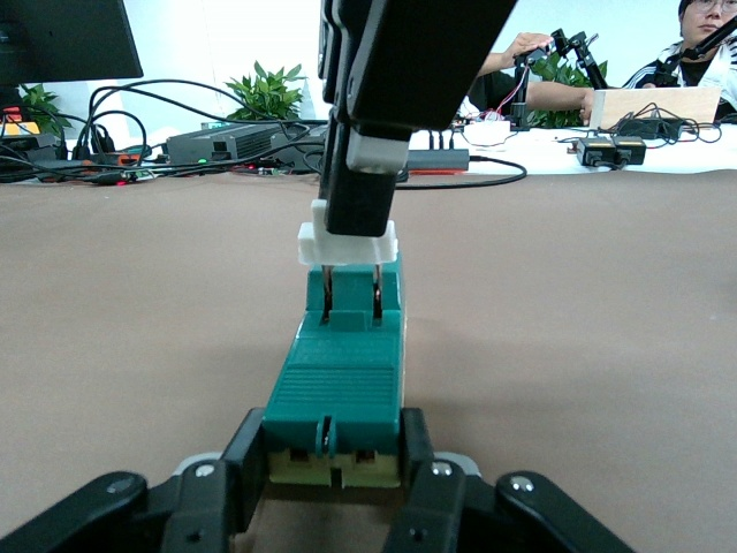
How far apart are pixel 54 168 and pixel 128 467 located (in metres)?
0.715

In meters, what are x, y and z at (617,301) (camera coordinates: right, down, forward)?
(0.146, 0.012, 0.264)

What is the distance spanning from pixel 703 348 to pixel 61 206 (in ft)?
2.083

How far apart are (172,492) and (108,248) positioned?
1.110 feet

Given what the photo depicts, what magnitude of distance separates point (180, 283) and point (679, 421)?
0.294 metres

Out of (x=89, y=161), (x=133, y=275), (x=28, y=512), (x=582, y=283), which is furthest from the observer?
(x=89, y=161)

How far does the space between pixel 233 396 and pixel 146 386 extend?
4.4cm

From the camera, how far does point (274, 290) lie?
0.296 meters

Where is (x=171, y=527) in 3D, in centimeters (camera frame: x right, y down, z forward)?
(-4.0, 4.9, 8.8)

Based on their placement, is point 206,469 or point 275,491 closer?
point 206,469

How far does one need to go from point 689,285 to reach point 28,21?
0.981 meters

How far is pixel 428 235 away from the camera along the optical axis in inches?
15.24

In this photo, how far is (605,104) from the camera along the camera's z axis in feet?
3.532

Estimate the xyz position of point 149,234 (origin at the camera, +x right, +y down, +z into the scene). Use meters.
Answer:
(-0.210, -0.045, 0.419)

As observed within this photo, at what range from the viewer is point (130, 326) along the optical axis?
0.845 feet

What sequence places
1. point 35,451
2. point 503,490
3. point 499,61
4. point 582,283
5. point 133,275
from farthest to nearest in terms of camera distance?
point 499,61 → point 133,275 → point 582,283 → point 35,451 → point 503,490

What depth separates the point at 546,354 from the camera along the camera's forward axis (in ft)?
0.711

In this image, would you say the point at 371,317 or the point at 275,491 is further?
the point at 371,317

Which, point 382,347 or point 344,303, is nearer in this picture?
point 382,347

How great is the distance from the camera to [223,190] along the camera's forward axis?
1.903 ft

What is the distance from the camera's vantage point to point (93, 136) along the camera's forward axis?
0.760 metres

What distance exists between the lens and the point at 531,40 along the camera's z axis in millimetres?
1208

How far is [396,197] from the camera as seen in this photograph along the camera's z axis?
1.674 ft
